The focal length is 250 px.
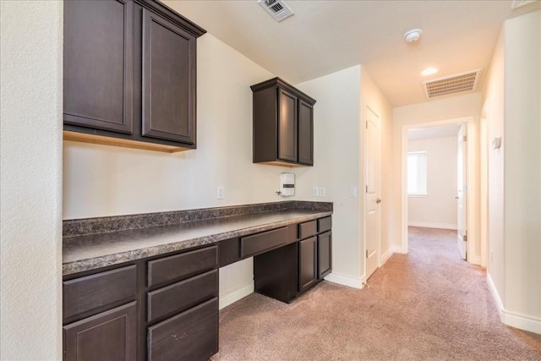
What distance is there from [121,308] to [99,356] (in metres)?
0.20

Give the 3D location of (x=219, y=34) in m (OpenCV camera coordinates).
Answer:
(-0.47, -1.36, 2.30)

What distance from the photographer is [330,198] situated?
10.1 ft

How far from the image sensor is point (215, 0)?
1.87 meters

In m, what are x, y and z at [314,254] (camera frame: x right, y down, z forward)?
(0.48, 0.80, 2.72)

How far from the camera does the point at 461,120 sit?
12.6 ft

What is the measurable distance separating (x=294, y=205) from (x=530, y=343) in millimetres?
2352

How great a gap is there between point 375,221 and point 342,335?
75.0 inches

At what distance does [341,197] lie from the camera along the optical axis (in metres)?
2.98

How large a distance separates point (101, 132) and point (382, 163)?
3577 millimetres

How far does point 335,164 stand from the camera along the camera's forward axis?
304cm

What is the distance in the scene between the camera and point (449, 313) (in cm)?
229

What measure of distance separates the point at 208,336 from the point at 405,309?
6.11 ft

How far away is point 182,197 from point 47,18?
147cm

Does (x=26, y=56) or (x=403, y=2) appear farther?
(x=403, y=2)

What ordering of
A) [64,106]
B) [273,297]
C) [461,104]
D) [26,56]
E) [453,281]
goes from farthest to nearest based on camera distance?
[461,104]
[453,281]
[273,297]
[64,106]
[26,56]

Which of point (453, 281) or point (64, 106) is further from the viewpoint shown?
point (453, 281)

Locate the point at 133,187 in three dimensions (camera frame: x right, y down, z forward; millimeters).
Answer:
(-971, 48, 1756)

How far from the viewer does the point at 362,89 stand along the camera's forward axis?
2.93 m

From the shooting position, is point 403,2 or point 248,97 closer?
point 403,2

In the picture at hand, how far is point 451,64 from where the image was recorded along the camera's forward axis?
285 centimetres

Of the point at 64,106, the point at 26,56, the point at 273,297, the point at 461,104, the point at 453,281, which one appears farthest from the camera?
the point at 461,104

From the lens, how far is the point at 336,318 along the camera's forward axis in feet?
7.19
